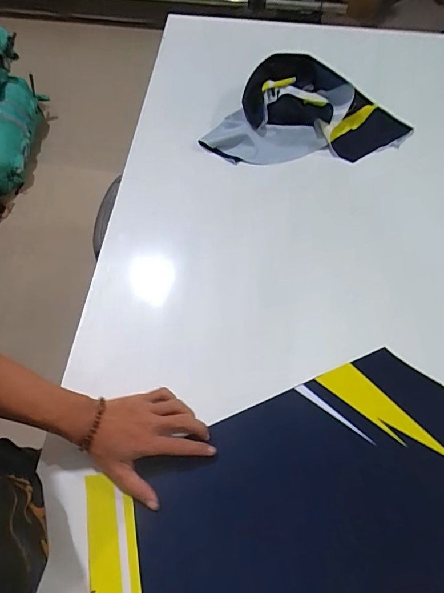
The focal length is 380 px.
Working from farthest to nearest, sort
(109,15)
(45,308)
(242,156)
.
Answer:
(109,15) > (45,308) > (242,156)

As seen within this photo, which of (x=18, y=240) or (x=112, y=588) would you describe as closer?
(x=112, y=588)

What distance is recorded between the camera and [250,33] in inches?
32.12

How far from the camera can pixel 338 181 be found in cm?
69.0

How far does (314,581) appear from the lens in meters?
0.46

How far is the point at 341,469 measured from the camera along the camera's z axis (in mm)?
492

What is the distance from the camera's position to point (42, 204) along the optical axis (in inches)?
63.70

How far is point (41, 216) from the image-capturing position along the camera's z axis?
5.209 feet

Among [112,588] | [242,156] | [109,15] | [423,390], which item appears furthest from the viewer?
[109,15]

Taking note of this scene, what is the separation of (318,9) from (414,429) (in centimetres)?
184.3

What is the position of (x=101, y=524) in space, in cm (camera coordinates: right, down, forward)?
(-15.0, 28.5, 47.2)

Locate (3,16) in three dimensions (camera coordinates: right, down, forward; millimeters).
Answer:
(-1211, -1546, 2093)

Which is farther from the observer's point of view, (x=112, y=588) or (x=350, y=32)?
(x=350, y=32)

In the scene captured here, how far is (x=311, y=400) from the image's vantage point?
51.7 centimetres

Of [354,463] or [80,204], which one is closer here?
[354,463]

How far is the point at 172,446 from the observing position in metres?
0.47

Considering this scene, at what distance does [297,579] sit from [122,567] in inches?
8.39

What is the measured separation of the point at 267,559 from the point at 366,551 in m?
0.12

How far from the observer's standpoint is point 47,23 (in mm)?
2034

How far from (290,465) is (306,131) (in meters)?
0.55

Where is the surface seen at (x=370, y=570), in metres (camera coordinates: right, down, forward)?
(0.178, 0.329, 0.455)

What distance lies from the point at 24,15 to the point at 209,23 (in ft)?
6.00

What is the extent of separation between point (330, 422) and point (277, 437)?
7.4 cm
